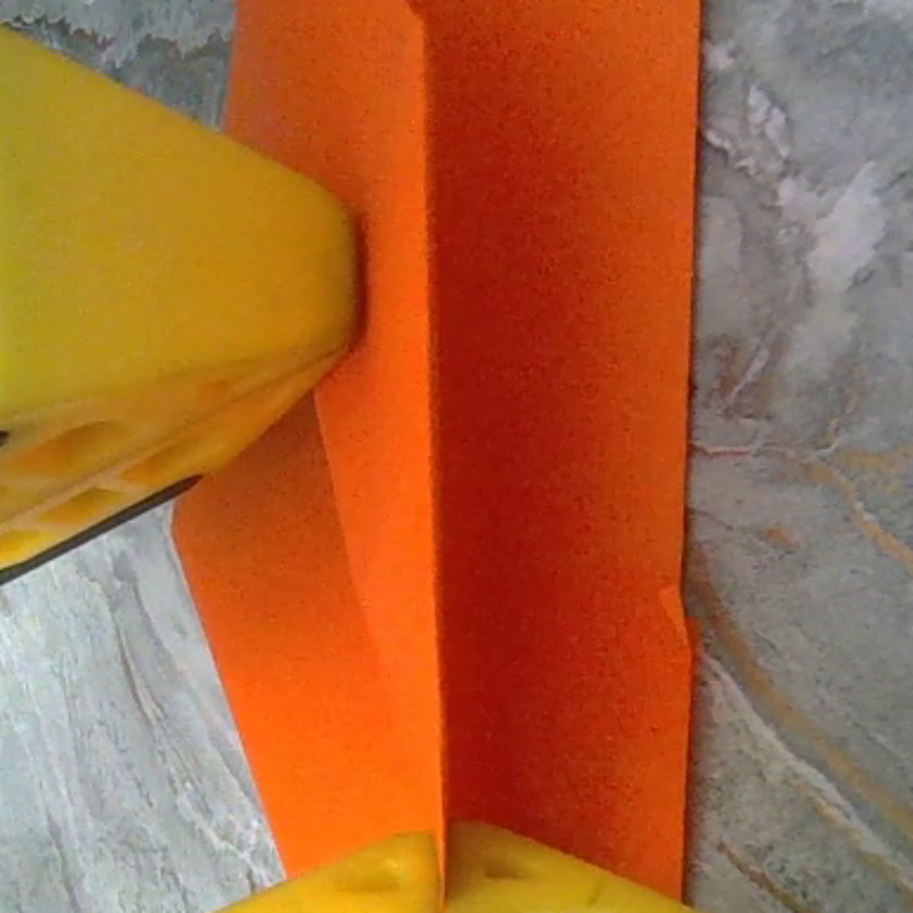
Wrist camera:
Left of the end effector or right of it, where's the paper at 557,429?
right
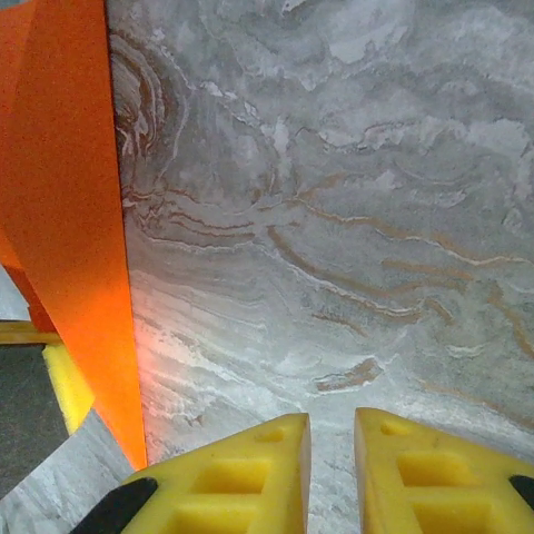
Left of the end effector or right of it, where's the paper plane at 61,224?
left
